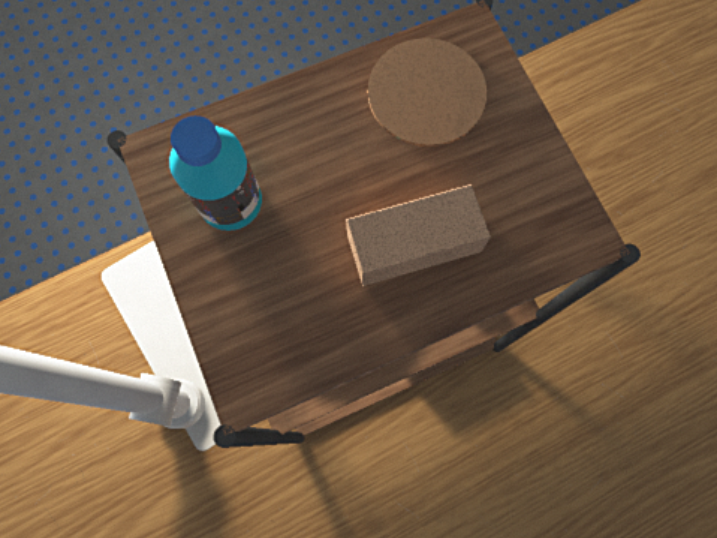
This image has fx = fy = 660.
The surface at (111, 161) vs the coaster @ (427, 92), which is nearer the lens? It's the coaster @ (427, 92).
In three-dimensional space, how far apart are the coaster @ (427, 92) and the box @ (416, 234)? I get 14.5 centimetres.
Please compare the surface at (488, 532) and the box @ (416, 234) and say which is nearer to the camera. The nearer one is the box @ (416, 234).
